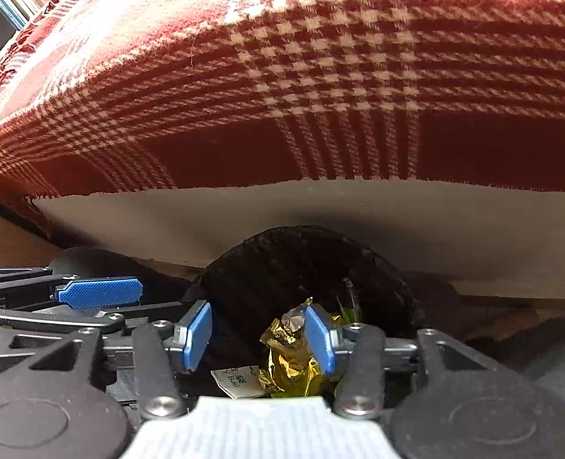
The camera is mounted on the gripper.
The estimated depth of the surface at (187, 150) from the camera is 24 cm.
The camera is separated from the surface at (314, 5) by 12 cm.
The distance between the lens and the surface at (167, 122) is 21 cm.
The surface at (169, 245) is at a depth of 62 cm.
Measured in 3D, the distance from the surface at (146, 65) to the surface at (52, 77) is 13 cm.
